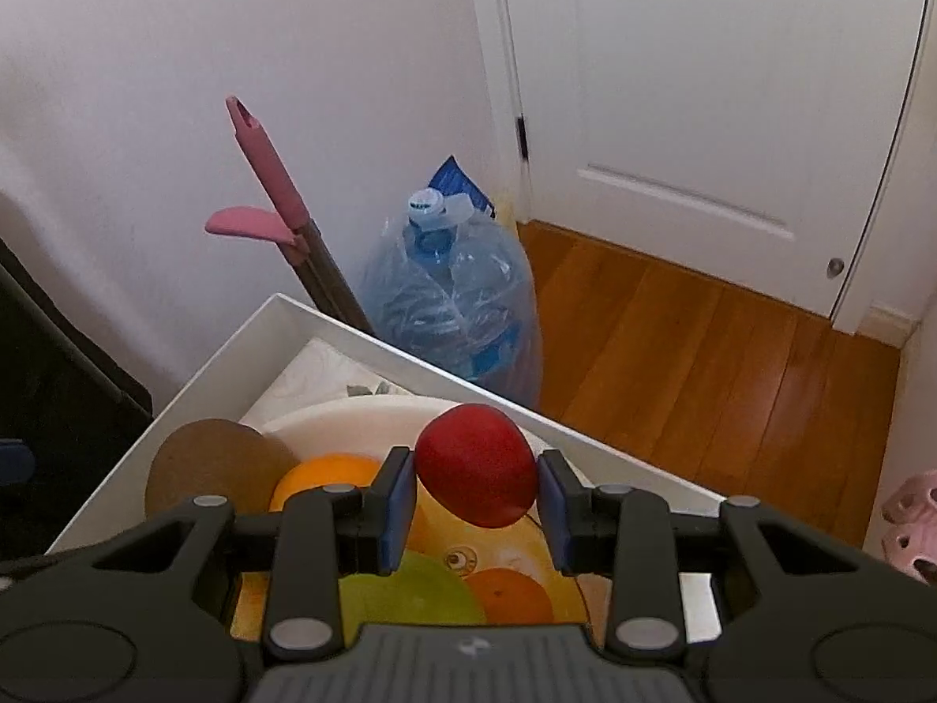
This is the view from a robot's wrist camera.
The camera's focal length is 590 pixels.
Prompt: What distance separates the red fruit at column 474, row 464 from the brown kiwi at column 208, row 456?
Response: approximately 112 mm

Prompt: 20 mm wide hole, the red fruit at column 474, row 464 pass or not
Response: no

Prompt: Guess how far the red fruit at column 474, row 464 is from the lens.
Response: approximately 134 mm

